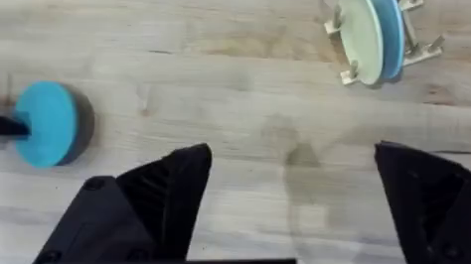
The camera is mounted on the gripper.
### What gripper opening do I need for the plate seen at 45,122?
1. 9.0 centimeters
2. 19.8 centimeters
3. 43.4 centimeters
1

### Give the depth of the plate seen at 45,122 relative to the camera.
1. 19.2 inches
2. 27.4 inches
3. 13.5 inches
1

